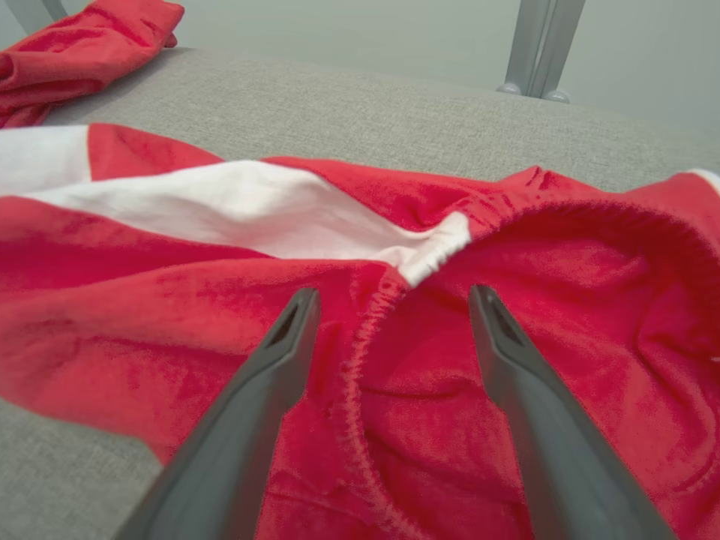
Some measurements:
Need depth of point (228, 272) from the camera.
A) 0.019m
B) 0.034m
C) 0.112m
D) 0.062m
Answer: C
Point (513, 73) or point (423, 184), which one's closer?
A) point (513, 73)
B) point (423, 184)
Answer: B
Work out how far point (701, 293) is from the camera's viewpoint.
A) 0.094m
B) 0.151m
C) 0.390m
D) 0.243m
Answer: A
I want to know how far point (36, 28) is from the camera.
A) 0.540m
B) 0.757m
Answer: B
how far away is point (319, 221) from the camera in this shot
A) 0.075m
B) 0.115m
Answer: B
